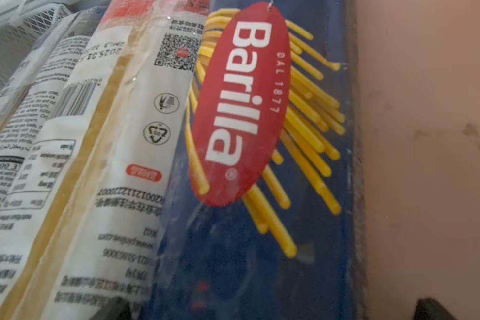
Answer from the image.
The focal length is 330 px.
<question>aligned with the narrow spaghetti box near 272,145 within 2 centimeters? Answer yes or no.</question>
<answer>No</answer>
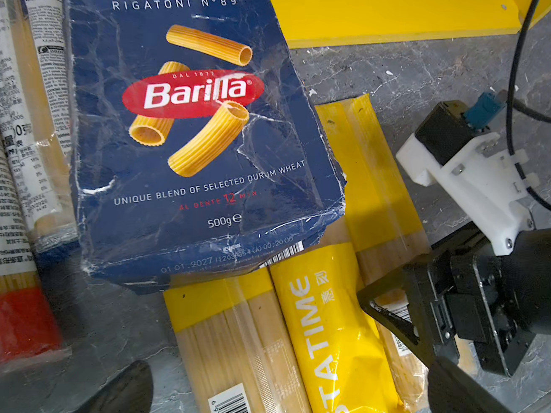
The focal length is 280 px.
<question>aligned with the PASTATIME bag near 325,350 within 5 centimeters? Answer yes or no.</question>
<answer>No</answer>
